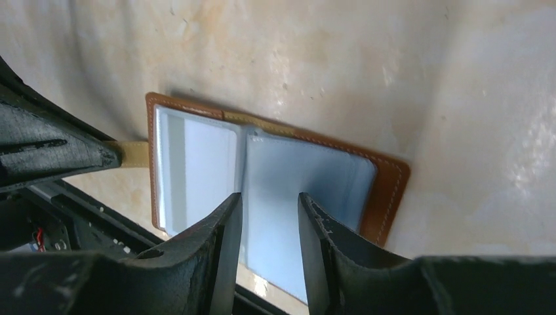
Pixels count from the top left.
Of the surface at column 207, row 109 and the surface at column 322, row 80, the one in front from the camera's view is the surface at column 322, row 80.
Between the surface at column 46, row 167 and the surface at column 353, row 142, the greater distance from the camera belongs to the surface at column 46, row 167.
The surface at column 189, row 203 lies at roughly 7.4 inches from the camera.
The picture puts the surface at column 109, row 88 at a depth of 8.6 inches.
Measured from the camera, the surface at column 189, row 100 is 7.0 inches away.
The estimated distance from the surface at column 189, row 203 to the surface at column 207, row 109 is 2.6 inches.
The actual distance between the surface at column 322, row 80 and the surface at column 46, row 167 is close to 7.4 inches.
